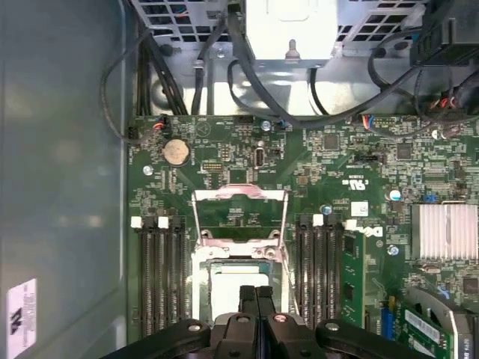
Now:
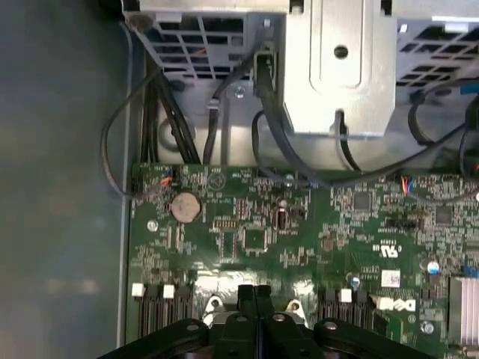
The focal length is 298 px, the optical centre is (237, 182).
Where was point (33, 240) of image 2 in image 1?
[48, 145]
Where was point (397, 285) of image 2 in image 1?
[366, 214]
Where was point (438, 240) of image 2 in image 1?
[400, 173]
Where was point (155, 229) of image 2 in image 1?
[150, 173]
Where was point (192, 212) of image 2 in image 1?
[182, 155]
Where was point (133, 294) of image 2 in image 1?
[133, 226]
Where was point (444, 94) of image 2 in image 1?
[402, 48]
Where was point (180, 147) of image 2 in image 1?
[171, 103]
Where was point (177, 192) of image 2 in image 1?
[168, 140]
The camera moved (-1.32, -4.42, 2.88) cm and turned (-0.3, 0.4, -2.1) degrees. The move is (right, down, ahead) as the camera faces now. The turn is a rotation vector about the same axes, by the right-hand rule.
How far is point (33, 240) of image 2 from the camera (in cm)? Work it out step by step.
In image 1: (48, 145)
Lens distortion: small
With the camera's turn undone = (48, 145) rotated by (0.3, -0.4, 2.1) degrees = (46, 136)
Parallax in y = 136 − 240 = -104 px
Pixels from centre = 136 − 182 = -46 px
Depth = (focal length × move down − pixels from centre × move ahead) ÷ parallax = (298 × (-4.42) − (-46) × 2.88) ÷ (-104) = (-1317.16 − (-132.48)) ÷ (-104) = -1184.68 ÷ (-104) = 11.4 cm
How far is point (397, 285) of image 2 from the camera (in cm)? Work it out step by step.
In image 1: (366, 214)
Lens distortion: small
With the camera's turn undone = (366, 214) rotated by (0.3, -0.4, 2.1) degrees = (362, 217)
Parallax in y = 217 − 285 = -68 px
Pixels from centre = 217 − 182 = 35 px
Depth = (focal length × move down − pixels from centre × move ahead) ÷ parallax = (298 × (-4.42) − 35 × 2.88) ÷ (-68) = (-1317.16 − 100.8) ÷ (-68) = -1417.96 ÷ (-68) = 20.9 cm
